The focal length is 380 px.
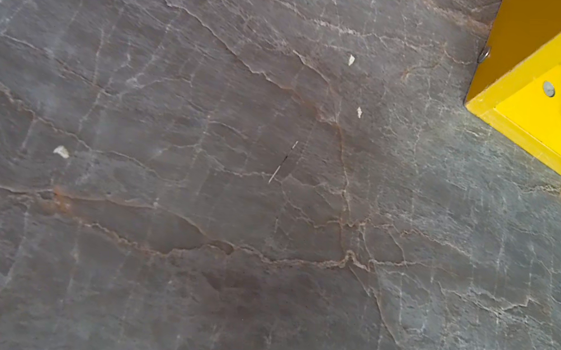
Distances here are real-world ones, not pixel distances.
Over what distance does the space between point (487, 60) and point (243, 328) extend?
0.195 meters

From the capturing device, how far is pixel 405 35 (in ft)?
0.727

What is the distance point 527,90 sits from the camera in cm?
21.3

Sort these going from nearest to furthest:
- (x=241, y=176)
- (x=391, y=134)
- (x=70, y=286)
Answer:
(x=70, y=286)
(x=241, y=176)
(x=391, y=134)

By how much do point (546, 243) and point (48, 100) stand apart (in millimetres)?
261

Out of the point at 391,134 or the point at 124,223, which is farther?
the point at 391,134

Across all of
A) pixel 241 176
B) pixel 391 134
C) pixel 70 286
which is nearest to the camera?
pixel 70 286

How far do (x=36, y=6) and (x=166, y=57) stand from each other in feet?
0.185

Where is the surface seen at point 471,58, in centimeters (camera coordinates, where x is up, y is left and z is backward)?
(6.8, -12.1, -22.7)

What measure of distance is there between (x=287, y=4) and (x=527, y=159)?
16.6 centimetres

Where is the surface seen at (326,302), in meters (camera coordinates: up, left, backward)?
(-0.055, -0.022, -0.171)

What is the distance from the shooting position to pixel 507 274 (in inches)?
7.53

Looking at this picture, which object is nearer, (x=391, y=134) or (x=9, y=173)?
(x=9, y=173)

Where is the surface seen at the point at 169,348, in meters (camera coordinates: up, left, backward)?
(-0.065, 0.043, -0.156)

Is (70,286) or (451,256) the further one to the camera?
(451,256)

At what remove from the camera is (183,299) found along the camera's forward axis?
162 millimetres

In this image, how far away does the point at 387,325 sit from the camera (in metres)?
0.173

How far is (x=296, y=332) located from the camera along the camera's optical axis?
0.165 m

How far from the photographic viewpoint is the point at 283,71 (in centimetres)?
19.9

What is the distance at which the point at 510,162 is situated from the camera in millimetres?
211

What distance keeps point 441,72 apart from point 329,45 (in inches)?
2.78

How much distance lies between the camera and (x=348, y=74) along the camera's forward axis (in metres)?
0.206

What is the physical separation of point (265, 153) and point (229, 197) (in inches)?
1.06
